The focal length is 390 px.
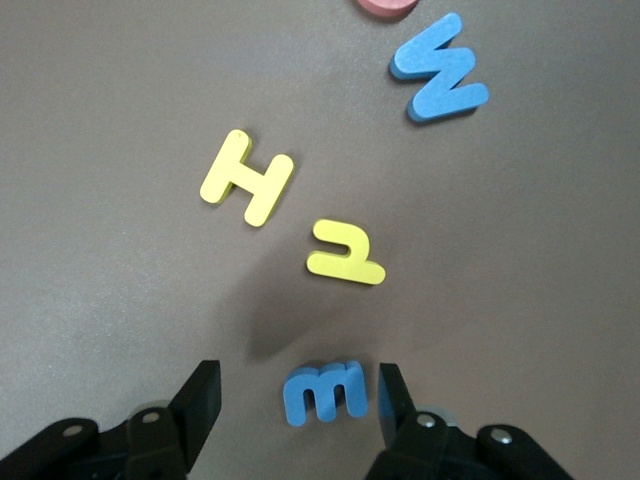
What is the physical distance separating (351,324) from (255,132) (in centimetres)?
9.3

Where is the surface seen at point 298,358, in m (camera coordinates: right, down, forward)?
(-0.011, 0.052, 0.176)

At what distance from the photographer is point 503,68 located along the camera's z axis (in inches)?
6.45

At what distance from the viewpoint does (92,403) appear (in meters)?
0.173

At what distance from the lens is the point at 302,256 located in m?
0.170

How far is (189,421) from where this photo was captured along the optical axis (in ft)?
0.404

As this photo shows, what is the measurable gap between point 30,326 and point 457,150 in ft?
0.659

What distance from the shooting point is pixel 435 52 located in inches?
6.09

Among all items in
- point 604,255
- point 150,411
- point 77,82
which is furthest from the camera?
point 604,255

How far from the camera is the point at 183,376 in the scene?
0.174 m

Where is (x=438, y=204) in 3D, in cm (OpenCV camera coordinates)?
(5.1, -1.7, 17.0)

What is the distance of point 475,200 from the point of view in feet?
0.560

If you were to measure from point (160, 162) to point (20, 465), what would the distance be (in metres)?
0.112

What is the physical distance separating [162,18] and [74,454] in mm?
155

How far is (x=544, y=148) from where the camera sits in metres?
0.169

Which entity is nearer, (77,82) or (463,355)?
(77,82)

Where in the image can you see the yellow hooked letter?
(361, 250)
